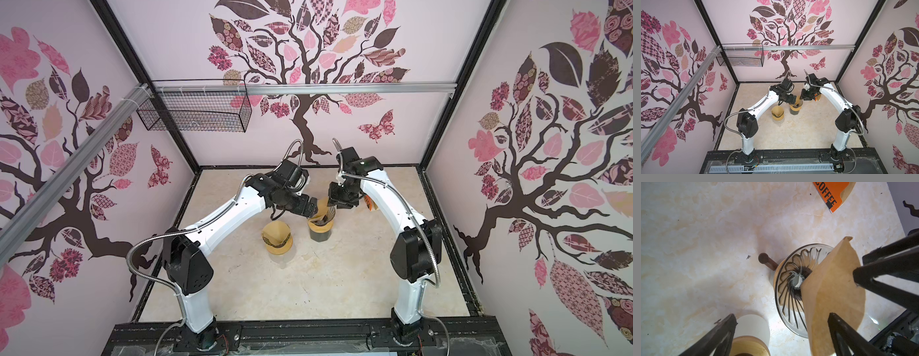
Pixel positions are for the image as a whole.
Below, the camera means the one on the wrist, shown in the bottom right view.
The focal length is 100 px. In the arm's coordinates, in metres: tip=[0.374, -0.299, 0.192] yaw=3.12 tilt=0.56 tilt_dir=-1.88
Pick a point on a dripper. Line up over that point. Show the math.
Dripper: at (787, 266)
Where the gripper would land: (778, 313)
Offset right in the image ≈ 0.014 m
Offset up in the image ≈ 0.050 m
Image right, in the arm's axes = (cos(yaw), sin(yaw)) = (cos(3.12), sin(3.12)) = (-1.000, 0.022)
Image up, in the arm's axes = (-sin(yaw), cos(yaw)) = (-0.022, -1.000)
Move = offset right · image right + offset up · image up = 0.014 · (-1.000, 0.022) + 0.050 · (-0.022, -1.000) = (-0.015, -0.050) m
New position = tip + move = (0.374, -0.299) + (-0.015, -0.050) = (0.359, -0.349) m
Length of the move = √((-0.015)² + (-0.050)²) = 0.052 m
Already lined up (within 0.02 m)? 0.052 ≥ 0.02, so no
